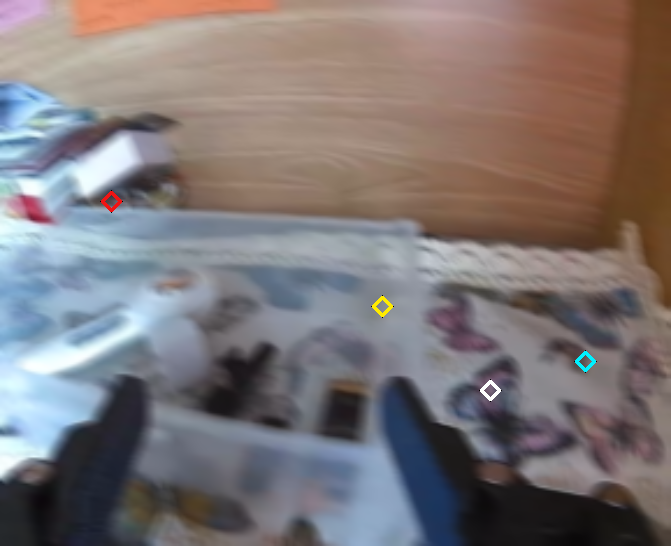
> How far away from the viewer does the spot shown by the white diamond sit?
That's 25.0 centimeters.
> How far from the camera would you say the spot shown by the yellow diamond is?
I'd estimate 31.4 centimeters.
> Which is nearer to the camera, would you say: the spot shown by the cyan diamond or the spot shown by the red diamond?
the spot shown by the cyan diamond
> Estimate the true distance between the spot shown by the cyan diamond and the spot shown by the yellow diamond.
That's roughly 15.4 centimeters.
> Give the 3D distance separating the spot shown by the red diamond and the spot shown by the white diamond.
My estimate is 34.2 centimeters.
